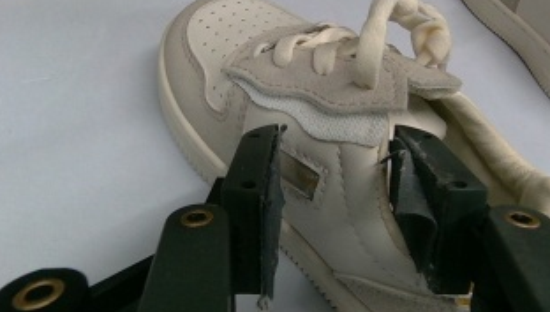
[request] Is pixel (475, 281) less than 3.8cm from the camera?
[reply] No.
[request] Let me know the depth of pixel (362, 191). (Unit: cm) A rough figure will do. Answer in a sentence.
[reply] The camera is 9cm from pixel (362, 191).
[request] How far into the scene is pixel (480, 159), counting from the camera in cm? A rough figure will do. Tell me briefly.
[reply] Estimated at 10cm.
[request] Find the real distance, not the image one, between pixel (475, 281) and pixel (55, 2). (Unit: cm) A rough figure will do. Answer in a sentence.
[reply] I'd say 21cm.
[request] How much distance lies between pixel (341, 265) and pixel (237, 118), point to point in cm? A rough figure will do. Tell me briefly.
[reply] ~5cm
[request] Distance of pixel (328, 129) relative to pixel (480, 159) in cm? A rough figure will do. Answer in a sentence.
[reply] That's roughly 5cm.
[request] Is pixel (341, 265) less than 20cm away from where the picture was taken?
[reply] Yes.
